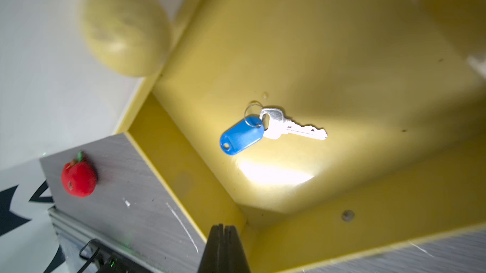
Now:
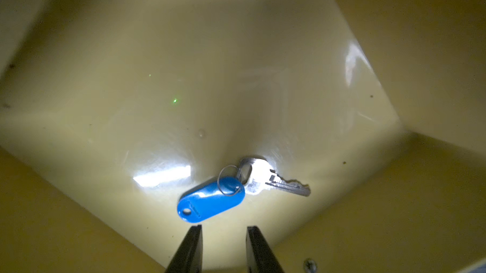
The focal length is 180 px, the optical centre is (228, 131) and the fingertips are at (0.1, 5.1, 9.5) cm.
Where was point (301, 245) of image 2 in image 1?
[344, 203]
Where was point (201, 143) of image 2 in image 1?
[263, 102]
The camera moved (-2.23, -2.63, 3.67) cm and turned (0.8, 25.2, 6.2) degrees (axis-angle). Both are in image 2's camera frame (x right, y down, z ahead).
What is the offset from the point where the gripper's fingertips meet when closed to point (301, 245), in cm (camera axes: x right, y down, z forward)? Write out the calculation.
In image 1: (344, 203)
Lens distortion: small
Without the rotation = (344, 203) rotated by (-0.8, -25.2, -6.2) degrees = (258, 187)
Parallax in y = 187 - 245 = -58 px
Pixels from centre = 187 - 131 = 56 px
Depth = (focal length * move down - pixels from centre * move ahead) / parallax = (180 * (-2.63) - 56 * 3.67) / (-58) = (-473.4 - 205.52) / (-58) = -678.92 / (-58) = 11.7 cm
Right of the camera ≈ 4.8 cm
Down from the camera ≈ 6.9 cm
Offset = (right, down, depth) - fingertips = (4.8, 6.9, 11.7) - (0.1, 5.1, 9.5) = (4.7, 1.8, 2.2) cm
Would closing now pinch that exact spot? no
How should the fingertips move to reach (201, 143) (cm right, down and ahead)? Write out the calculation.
In image 1: (263, 102)
Lens distortion: small, but non-square pixels can throw off triangulation
Estimated depth ≈ 11.1 cm
Right of the camera = (x - centre x) * depth / focal length = (201 - 228) * 11.1 / 180 = -1.7 cm
Down from the camera = (y - centre y) * depth / focal length = (143 - 131) * 11.1 / 180 = 0.7 cm
Offset = (right, down, depth) - fingertips = (-1.7, 0.7, 11.1) - (0.1, 5.1, 9.5) = (-1.8, -4.4, 1.6) cm
Would closing now pinch that exact spot? no
